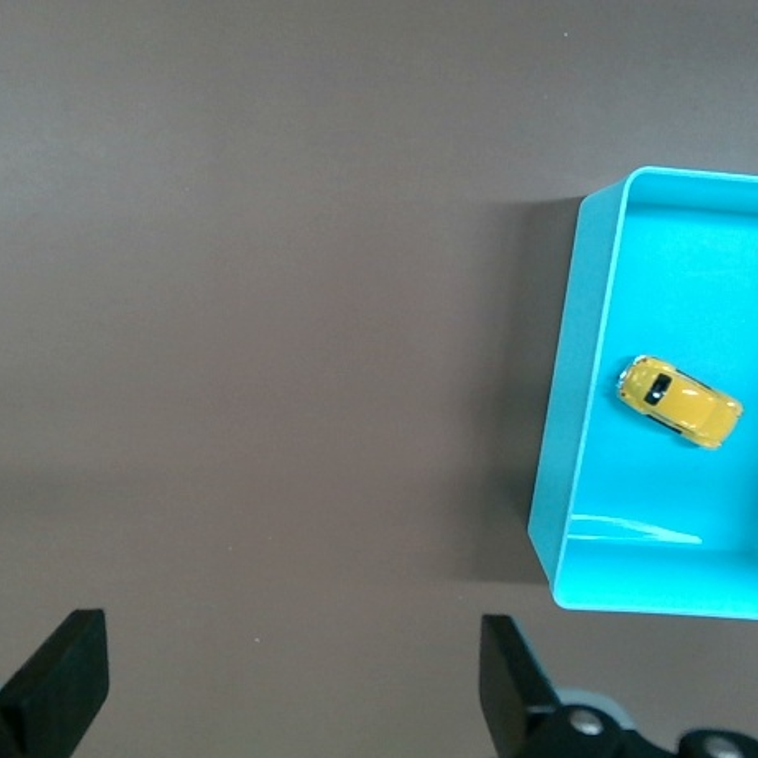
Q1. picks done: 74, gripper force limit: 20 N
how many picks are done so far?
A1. 74 picks

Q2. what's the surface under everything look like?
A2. plain grey-brown flat surface

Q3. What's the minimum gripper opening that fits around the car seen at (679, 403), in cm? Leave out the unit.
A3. 4

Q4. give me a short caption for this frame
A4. Yellow toy car in a blue bin

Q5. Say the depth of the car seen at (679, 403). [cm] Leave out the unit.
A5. 51

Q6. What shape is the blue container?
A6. It's a rectangular open-topped bin with rounded corners.

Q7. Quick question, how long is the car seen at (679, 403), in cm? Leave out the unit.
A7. 10

